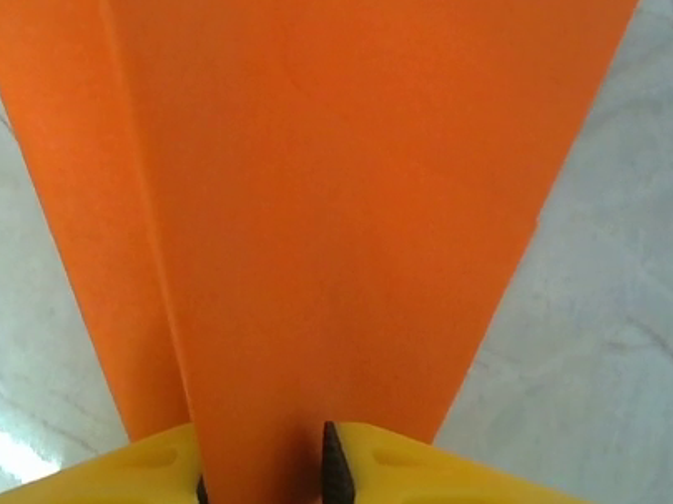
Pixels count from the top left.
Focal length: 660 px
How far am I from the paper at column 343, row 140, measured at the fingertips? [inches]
2
